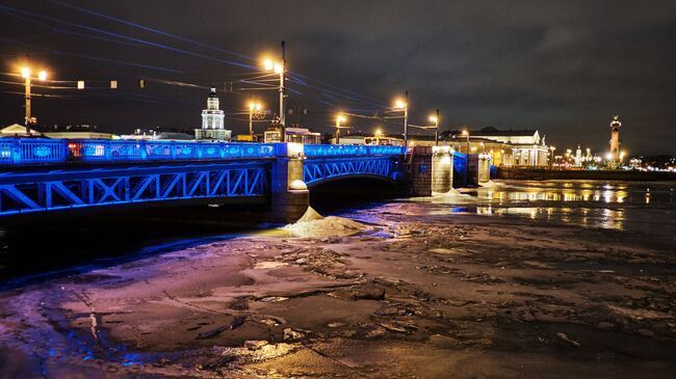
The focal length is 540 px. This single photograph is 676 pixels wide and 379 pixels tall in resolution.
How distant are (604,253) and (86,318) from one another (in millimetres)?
21260

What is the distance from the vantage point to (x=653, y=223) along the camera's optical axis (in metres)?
38.4

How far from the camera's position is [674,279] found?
18.9 m

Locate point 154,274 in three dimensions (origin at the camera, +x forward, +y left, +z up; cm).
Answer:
(1873, 634, -295)

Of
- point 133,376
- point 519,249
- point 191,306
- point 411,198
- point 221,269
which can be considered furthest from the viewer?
point 411,198

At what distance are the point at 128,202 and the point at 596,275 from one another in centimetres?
1819

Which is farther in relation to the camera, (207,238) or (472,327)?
(207,238)

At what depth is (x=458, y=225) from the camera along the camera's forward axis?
1373 inches

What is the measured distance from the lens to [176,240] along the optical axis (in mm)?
27312

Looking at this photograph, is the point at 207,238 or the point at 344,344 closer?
the point at 344,344

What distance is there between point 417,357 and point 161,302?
24.8 ft

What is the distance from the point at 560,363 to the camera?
1052 cm

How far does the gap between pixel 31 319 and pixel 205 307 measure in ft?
13.5

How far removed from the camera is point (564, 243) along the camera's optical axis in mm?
27500

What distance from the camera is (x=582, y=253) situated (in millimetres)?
24266

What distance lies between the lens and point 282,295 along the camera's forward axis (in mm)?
15758

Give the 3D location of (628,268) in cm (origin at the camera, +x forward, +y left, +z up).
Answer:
(2091, -1121, -305)

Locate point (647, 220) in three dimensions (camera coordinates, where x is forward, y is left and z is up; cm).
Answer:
(4056, -2315, -233)

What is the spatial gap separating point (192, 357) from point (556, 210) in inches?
1712

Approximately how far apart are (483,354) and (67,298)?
11.4 meters

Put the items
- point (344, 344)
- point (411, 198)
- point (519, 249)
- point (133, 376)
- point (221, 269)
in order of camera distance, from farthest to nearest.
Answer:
point (411, 198), point (519, 249), point (221, 269), point (344, 344), point (133, 376)

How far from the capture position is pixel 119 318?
1323 cm

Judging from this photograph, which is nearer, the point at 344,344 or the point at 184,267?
the point at 344,344
